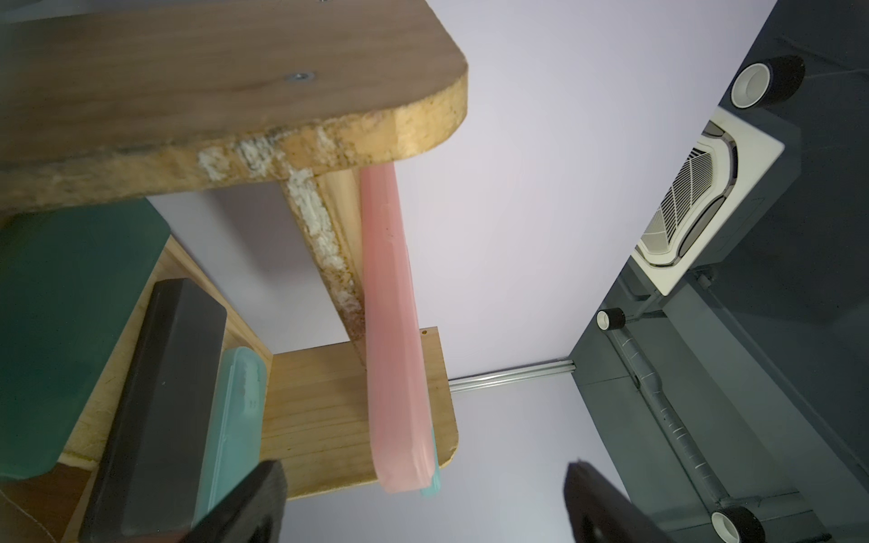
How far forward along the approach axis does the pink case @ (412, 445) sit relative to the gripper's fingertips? 14 mm.
